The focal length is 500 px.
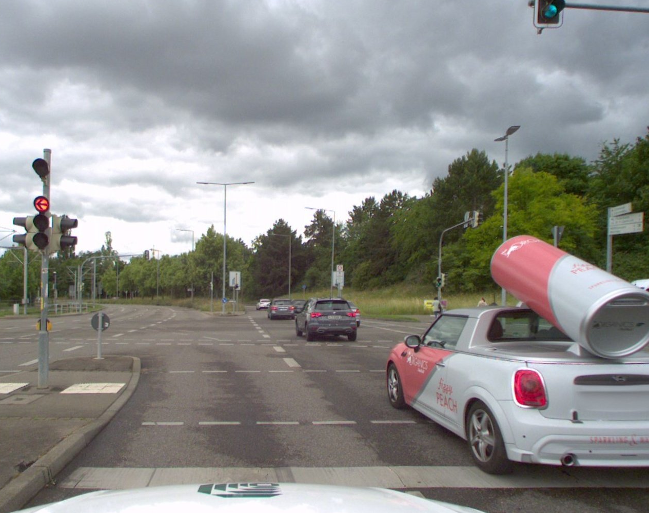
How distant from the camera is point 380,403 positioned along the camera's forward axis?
7176mm

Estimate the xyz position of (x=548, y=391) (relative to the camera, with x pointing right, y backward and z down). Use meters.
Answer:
(1.63, -4.03, 1.01)

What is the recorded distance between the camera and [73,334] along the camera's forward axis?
19.2 meters

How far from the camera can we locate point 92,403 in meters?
6.38

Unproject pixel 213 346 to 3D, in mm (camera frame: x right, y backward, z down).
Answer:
(-3436, -14668, 2713)

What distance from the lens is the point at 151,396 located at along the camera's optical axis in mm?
7095

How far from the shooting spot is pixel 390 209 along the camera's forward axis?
73065 mm

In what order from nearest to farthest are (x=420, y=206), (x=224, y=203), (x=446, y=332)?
1. (x=446, y=332)
2. (x=224, y=203)
3. (x=420, y=206)

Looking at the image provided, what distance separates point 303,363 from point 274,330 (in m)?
12.7

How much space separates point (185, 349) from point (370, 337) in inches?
305

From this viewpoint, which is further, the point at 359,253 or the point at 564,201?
the point at 359,253

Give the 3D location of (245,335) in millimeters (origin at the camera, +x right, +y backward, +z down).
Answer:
(-3268, -19745, 3167)

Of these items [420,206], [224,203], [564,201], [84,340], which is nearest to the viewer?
[84,340]

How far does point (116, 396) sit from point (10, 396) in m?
1.60

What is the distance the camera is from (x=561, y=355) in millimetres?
4304

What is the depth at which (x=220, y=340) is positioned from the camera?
17.1m

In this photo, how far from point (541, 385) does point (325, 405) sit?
3.52 meters

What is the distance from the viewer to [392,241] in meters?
72.5

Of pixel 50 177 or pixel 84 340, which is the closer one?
pixel 50 177

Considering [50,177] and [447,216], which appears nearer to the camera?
[50,177]

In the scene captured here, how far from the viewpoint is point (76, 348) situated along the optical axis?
13.4 m

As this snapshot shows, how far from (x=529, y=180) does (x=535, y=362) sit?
167ft

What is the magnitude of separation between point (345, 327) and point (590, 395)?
42.1 feet
